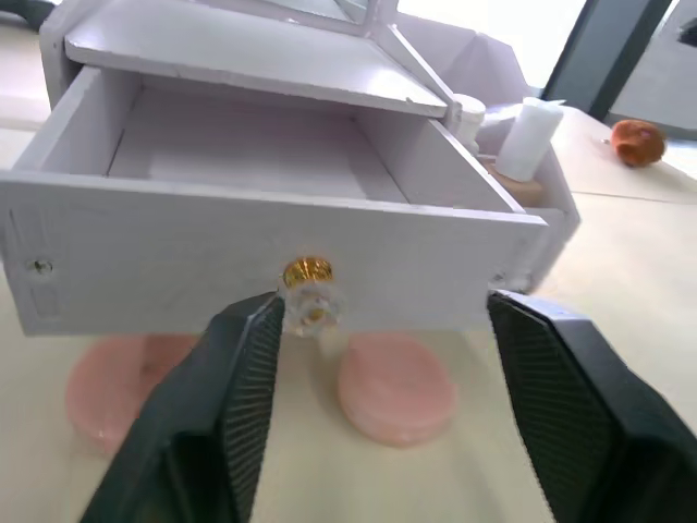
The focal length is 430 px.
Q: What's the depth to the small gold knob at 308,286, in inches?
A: 4.2
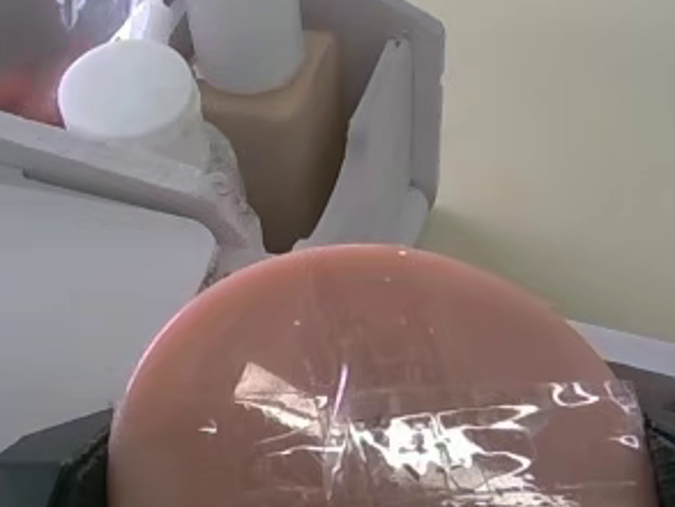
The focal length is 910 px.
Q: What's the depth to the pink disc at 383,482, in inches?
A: 3.2
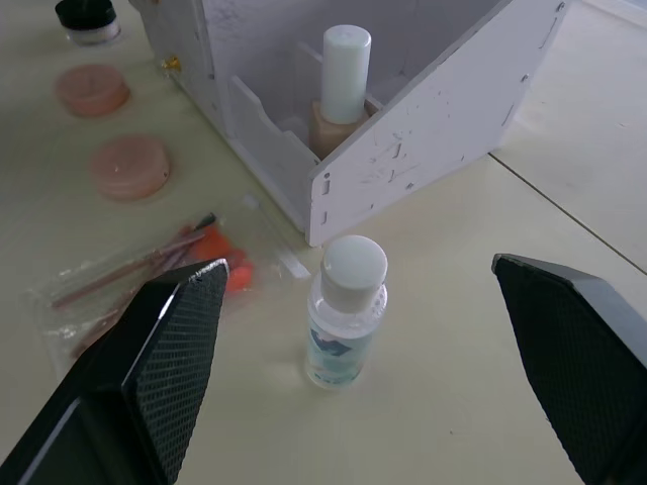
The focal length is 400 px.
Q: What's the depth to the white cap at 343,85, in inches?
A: 8.1
